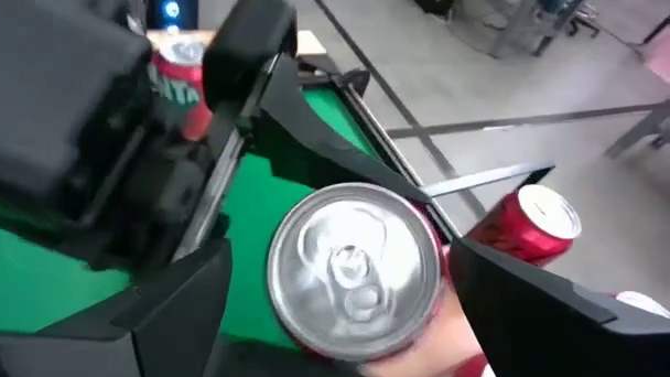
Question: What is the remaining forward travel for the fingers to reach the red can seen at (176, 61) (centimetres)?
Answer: around 30.5 centimetres

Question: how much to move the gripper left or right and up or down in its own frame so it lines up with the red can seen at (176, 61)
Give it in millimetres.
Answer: 157 millimetres to the left; 56 millimetres up

